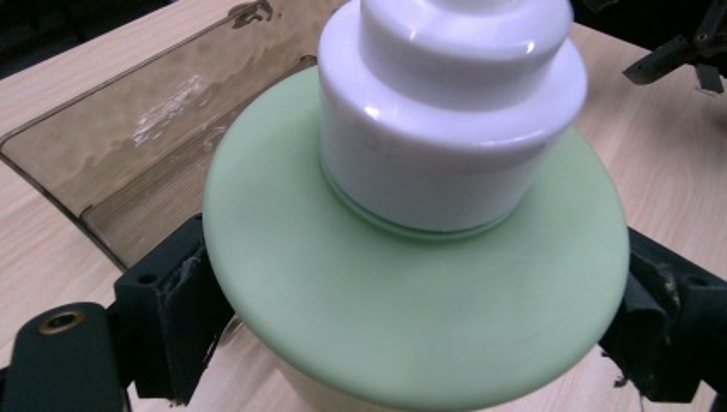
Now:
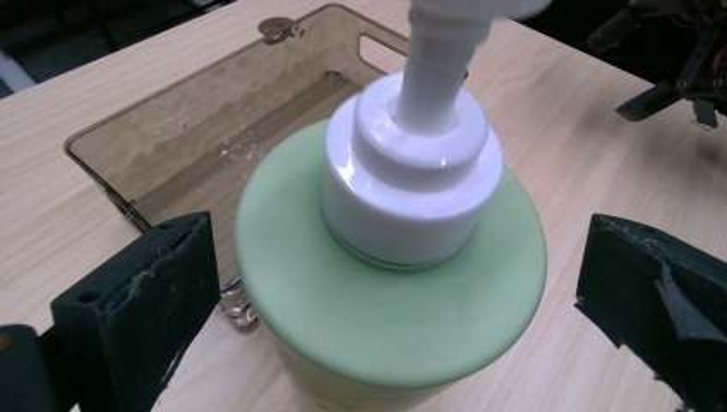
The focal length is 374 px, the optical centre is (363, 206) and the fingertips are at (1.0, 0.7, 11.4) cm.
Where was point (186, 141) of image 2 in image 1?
[147, 138]
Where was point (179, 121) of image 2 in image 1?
[136, 114]
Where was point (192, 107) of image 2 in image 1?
[150, 99]
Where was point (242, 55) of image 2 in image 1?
[203, 39]
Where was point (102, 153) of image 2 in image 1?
[44, 154]
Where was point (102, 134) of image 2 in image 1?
[42, 132]
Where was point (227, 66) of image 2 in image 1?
[186, 50]
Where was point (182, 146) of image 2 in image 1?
[144, 144]
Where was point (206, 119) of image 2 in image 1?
[168, 112]
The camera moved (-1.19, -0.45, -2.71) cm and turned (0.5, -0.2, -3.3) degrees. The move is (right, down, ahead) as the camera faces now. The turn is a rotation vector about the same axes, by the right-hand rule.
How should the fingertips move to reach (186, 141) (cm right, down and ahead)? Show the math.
Same point in image 1: (147, 138)
Lens distortion: small
Corrected for the turn = (147, 138) rotated by (-0.5, 0.2, 3.3) degrees = (153, 129)
Shift in x = 153 - 186 = -33 px
Pixels from centre = 153 - 363 = -210 px
Depth = (focal length * move right - pixels from centre * move ahead) / shift = (374 * (-1.19) - (-210) * (-2.71)) / (-33) = (-445.06 - 569.1) / (-33) = -1014.16 / (-33) = 30.7 cm
Right of the camera = (x - centre x) * depth / focal length = (186 - 363) * 30.7 / 374 = -14.5 cm
Down from the camera = (y - centre y) * depth / focal length = (141 - 206) * 30.7 / 374 = -5.3 cm
From the fingertips = (right, down, depth) - fingertips = (-14.5, -5.3, 30.7) - (1.0, 0.7, 11.4) = (-15.5, -6.0, 19.3) cm
Would closing now pinch that exact spot? no
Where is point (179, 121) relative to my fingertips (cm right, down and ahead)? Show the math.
Same point in image 1: (136, 114)
Lens distortion: small
Corrected for the turn = (136, 114) rotated by (-0.5, 0.2, 3.3) degrees = (144, 105)
Shift in x = 144 - 179 = -35 px
Pixels from centre = 144 - 363 = -219 px
Depth = (focal length * move right - pixels from centre * move ahead) / shift = (374 * (-1.19) - (-219) * (-2.71)) / (-35) = (-445.06 - 593.49) / (-35) = -1038.55 / (-35) = 29.7 cm
Right of the camera ~ -14.8 cm
Down from the camera ~ -6.8 cm
From the fingertips = (right, down, depth) - fingertips = (-14.8, -6.8, 29.7) - (1.0, 0.7, 11.4) = (-15.8, -7.5, 18.3) cm
Would closing now pinch that exact spot? no
